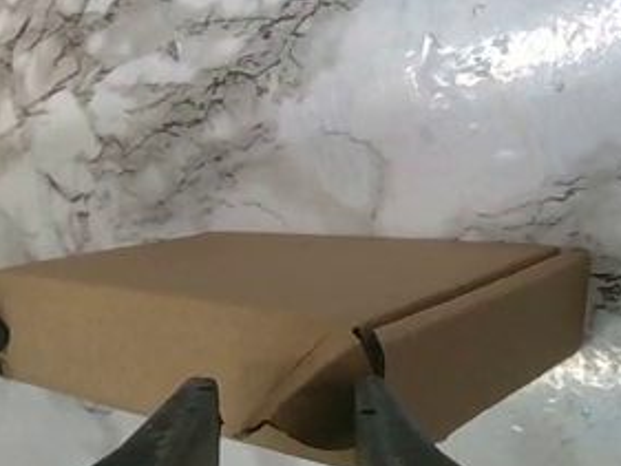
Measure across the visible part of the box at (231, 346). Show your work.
True size ≈ 13.5 cm
Opposite edges: (11, 336), (557, 361)
Size in pixels = √((557 - 11)² + (361 - 336)²) = 547 px
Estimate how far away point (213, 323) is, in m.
0.171
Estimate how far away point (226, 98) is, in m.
0.271
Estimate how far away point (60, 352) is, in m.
0.209
